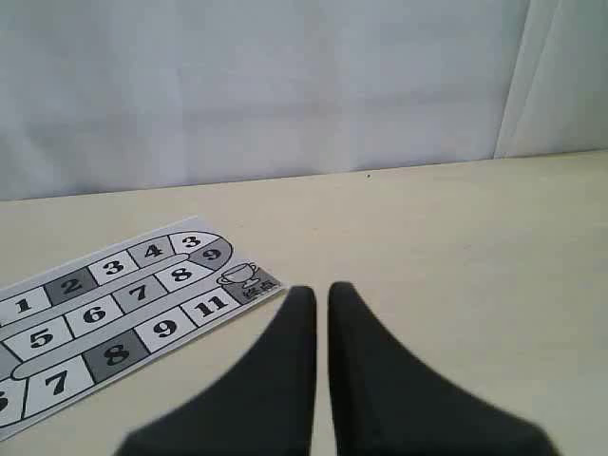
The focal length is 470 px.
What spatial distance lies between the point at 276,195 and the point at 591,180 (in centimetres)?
43.4

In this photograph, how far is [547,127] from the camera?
71.4 centimetres

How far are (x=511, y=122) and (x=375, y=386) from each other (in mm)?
726

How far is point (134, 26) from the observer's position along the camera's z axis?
0.616m

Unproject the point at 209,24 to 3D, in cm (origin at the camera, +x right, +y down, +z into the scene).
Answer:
(-12.3, -24.3, 62.0)

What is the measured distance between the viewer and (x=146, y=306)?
0.462 m

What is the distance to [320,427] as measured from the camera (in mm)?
331

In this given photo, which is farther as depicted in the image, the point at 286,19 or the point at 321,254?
the point at 286,19

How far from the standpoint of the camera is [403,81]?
67.4cm

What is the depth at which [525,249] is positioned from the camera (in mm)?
508

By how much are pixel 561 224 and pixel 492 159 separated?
0.212 metres

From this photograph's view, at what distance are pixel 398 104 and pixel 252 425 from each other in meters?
0.674

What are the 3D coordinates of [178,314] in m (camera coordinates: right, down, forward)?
(-0.119, 0.101, 0.447)

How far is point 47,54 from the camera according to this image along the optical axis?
0.627m

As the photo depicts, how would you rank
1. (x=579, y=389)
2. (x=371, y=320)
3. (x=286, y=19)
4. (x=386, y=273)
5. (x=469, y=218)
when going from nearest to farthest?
(x=371, y=320)
(x=579, y=389)
(x=386, y=273)
(x=469, y=218)
(x=286, y=19)

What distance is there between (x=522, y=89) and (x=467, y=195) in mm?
191

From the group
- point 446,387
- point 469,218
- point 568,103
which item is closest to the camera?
point 446,387

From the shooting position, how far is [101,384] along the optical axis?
1.243 ft

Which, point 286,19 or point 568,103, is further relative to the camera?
point 568,103

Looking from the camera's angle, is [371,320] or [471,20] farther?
[471,20]

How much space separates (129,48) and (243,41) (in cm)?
15.2

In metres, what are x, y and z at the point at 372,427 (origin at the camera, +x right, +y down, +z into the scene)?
(0.008, 0.026, 0.057)

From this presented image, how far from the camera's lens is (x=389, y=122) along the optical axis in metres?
0.703
